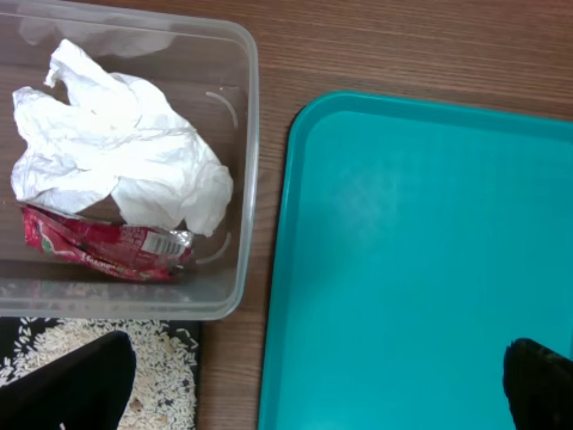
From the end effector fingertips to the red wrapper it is 10.2 in.
